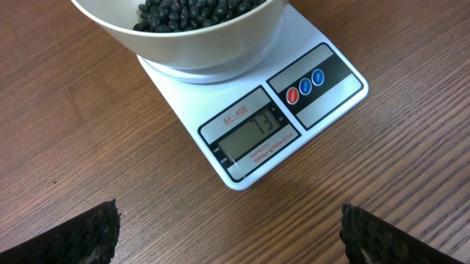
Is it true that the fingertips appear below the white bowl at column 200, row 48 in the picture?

Yes.

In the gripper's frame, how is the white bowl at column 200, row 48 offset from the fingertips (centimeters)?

Left 2.1 cm, then up 5.4 cm, then forward 8.1 cm.

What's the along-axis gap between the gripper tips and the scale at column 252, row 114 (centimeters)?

About 11.6 cm.

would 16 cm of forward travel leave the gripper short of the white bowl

No.

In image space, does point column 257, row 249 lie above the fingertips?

No.

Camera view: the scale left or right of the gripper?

Right.

